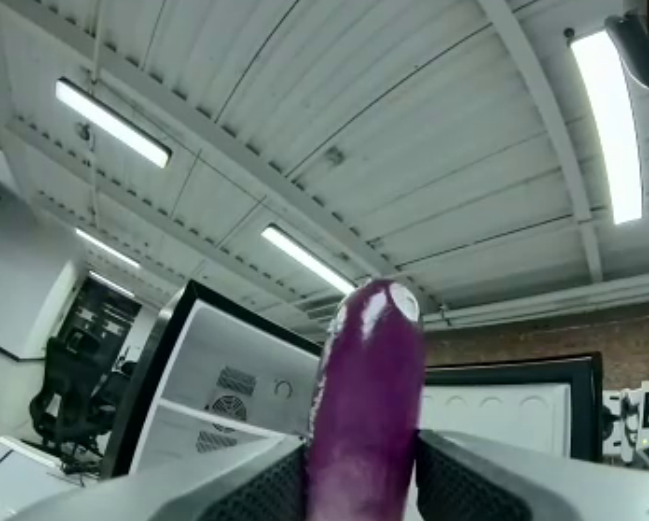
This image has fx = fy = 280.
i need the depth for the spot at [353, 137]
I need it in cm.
The spot at [353, 137] sits about 196.1 cm away.
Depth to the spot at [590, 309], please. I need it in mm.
1978 mm from the camera.
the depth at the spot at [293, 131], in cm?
Somewhere near 206.9 cm.
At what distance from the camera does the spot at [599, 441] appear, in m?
Depth: 0.177 m.
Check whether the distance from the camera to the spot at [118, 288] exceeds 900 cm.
no
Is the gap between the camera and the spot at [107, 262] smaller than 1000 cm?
yes
